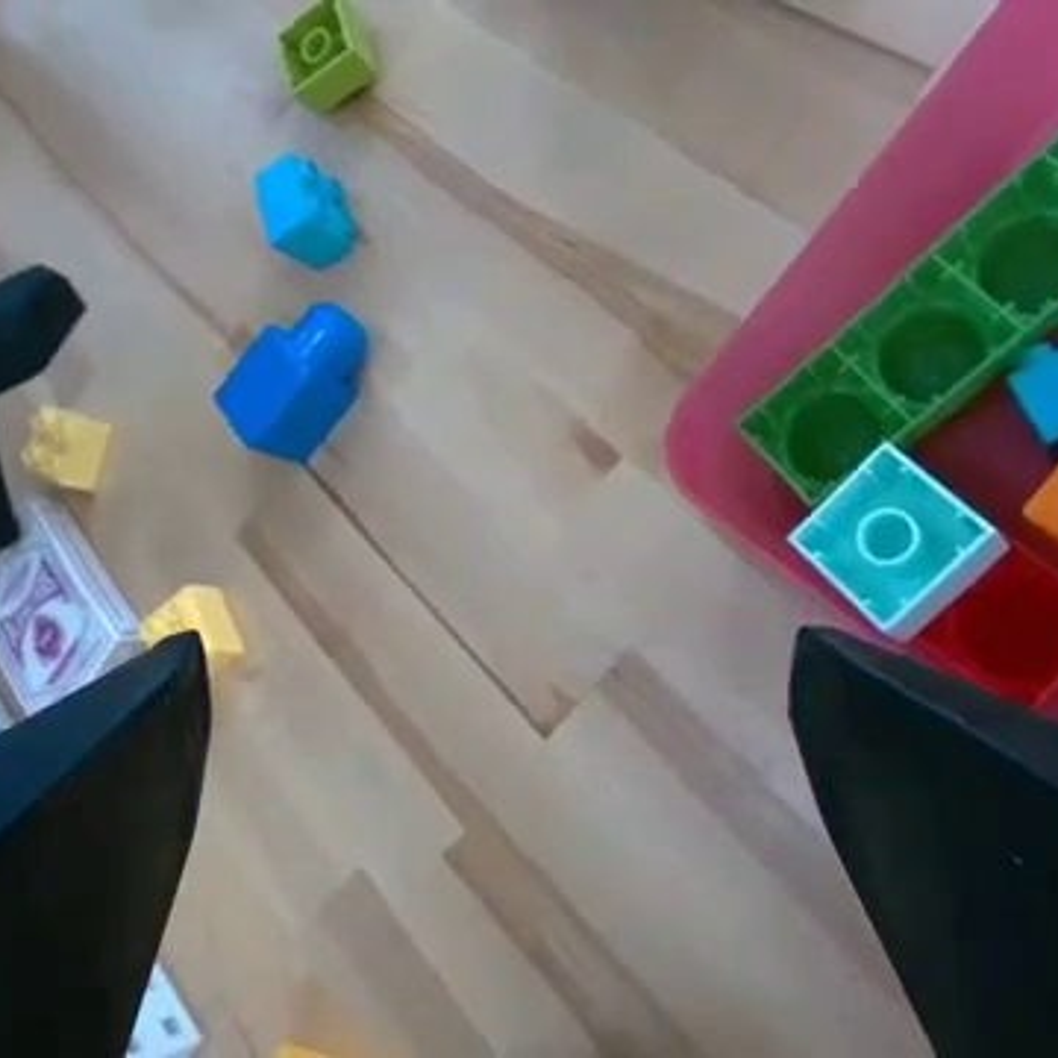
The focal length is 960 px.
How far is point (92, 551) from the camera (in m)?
0.446
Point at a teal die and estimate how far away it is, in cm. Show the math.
Position in the image: (894, 542)
Edge pixels: (838, 484), (955, 597)
Span in the image = √((955 - 838)² + (597 - 484)²) = 163 px
Actual span ≈ 3.5 cm
Depth = focal length · actual span / span in the image = 960 · 3.5 / 163 = 20.6 cm
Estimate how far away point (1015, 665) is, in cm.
22.9
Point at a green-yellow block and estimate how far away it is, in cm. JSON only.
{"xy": [327, 48], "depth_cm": 38.0}
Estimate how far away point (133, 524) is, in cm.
43.4
